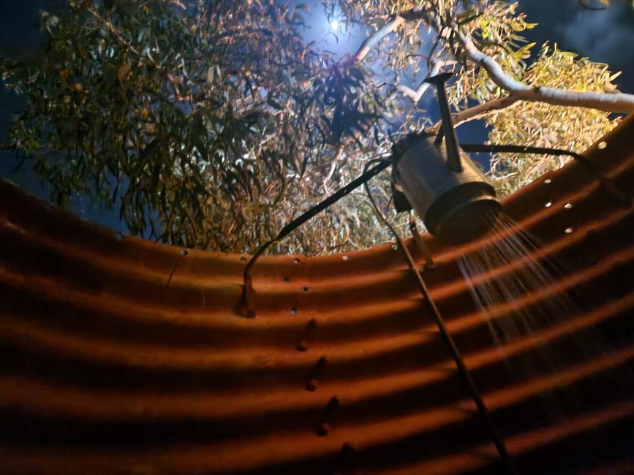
what is distance of the shower head at (x=444, y=180) to the camera
In centimetres, please. Just the number. 82.4
what is distance of the vertical pipe at (x=447, y=123) to the camera
In centimetres, please. Just the number. 83.5
what is distance of the point at (x=263, y=375) to the camera
In centimetres, please. Just the number. 75.4
what is distance of the point at (x=410, y=365) to the camera
In centimetres, please. Just the number. 80.2
